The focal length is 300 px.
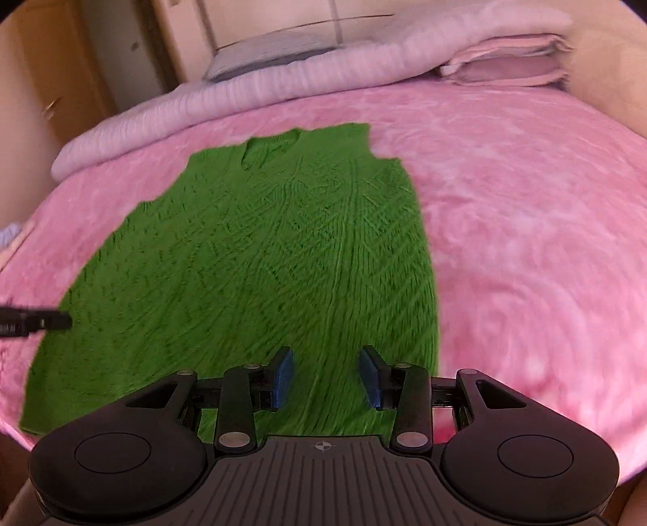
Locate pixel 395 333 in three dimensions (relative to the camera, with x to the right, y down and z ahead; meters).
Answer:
(0.045, 0.032, 0.177)

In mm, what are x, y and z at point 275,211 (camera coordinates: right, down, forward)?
(-47, -71, 306)

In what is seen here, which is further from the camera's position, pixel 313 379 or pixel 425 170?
pixel 425 170

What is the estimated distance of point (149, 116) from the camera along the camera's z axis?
2.392 ft

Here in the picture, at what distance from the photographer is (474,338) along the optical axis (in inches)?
6.78

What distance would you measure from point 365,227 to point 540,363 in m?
0.178

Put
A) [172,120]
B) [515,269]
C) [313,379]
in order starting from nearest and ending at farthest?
[313,379]
[515,269]
[172,120]

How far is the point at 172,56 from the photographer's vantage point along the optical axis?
1594 mm

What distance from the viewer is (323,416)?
148 millimetres

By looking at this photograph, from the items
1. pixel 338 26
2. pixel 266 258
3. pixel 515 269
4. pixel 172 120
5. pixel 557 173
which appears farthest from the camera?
pixel 338 26

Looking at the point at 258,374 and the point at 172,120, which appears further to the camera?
the point at 172,120

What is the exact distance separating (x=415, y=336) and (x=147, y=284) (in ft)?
0.791

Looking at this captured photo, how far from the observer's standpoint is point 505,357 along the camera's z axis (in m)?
0.157

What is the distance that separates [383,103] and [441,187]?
1.253 ft

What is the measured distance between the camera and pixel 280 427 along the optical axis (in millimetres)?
149

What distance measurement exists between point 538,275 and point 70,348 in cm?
41.4

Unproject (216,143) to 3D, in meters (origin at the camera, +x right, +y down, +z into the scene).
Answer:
(-0.236, -0.306, 0.599)

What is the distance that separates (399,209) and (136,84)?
380.4cm

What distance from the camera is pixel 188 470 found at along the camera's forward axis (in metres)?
0.045

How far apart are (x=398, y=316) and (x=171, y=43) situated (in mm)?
2501

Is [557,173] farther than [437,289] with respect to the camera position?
Yes

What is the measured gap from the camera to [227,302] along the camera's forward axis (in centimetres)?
22.1

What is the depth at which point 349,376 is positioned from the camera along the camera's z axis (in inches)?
6.40
